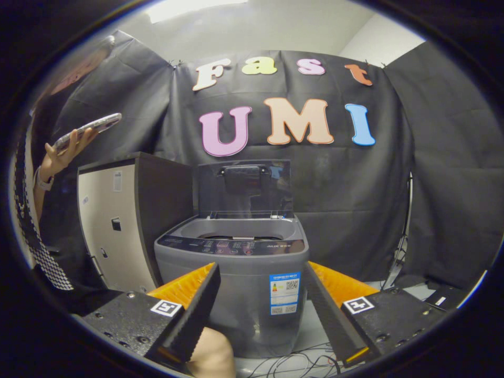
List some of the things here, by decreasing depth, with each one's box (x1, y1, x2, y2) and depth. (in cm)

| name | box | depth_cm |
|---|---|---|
| colorful letter | [200, 107, 252, 156] | 84.2 |
| black curtain | [156, 50, 412, 281] | 81.0 |
| colorful letter | [345, 103, 375, 146] | 78.3 |
| colorful letter | [264, 98, 334, 144] | 77.4 |
| gray washing machine | [154, 160, 309, 358] | 61.5 |

